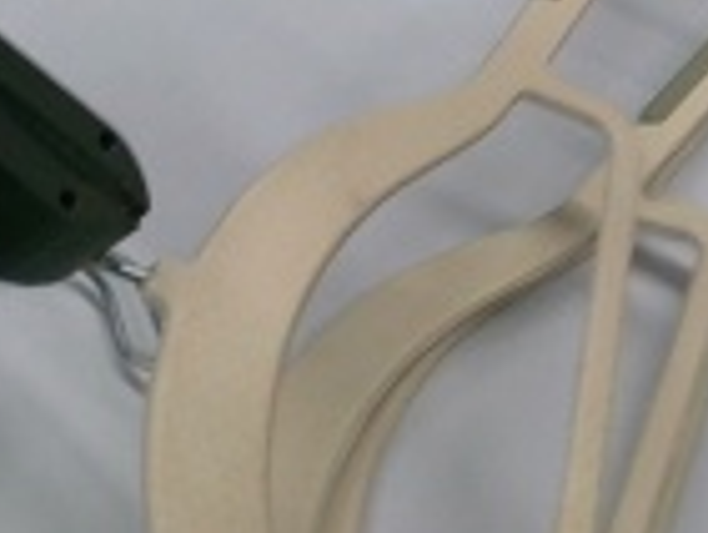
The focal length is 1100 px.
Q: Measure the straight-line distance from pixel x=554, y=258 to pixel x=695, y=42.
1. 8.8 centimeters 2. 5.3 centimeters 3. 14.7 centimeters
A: 1
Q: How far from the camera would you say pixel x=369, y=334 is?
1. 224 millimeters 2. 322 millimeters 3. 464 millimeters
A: 1
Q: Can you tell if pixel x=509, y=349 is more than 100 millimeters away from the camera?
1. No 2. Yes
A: 2
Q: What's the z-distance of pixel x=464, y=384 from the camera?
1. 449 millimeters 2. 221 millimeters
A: 2
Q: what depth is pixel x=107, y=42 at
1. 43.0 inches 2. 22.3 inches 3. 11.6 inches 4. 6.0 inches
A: 3
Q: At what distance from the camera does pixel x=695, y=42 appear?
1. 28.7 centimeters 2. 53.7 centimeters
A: 1
